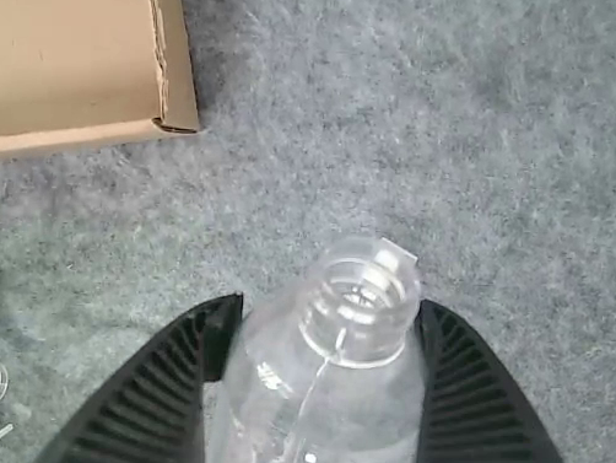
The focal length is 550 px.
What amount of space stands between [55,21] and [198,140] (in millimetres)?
81

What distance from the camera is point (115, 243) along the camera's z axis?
0.829 ft

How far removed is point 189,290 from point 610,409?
19.3 centimetres

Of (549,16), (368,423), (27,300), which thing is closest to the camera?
(368,423)

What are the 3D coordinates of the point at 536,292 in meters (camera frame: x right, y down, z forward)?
(0.099, 0.027, 0.238)

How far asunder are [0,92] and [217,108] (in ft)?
0.321

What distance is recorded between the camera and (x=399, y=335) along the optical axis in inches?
4.74

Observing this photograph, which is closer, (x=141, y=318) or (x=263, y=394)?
(x=263, y=394)

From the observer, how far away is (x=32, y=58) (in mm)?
247

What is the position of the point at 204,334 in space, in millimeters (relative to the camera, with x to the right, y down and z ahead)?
(-22, 22, 117)

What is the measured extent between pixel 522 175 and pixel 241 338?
15.8cm

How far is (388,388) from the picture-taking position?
0.121 m

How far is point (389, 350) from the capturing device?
120 millimetres

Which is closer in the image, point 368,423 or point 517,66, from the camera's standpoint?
point 368,423

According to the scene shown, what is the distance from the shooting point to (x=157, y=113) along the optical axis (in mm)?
243

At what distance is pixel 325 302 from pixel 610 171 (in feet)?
0.560

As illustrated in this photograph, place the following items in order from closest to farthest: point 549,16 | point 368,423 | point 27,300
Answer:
point 368,423 < point 549,16 < point 27,300

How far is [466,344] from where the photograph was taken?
11.4 centimetres

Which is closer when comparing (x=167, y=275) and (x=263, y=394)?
(x=263, y=394)

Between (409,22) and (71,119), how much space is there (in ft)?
0.502

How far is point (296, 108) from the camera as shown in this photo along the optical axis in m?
0.240

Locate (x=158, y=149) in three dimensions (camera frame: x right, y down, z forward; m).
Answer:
(-0.066, -0.037, 0.246)

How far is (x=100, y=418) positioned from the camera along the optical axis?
3.53 inches
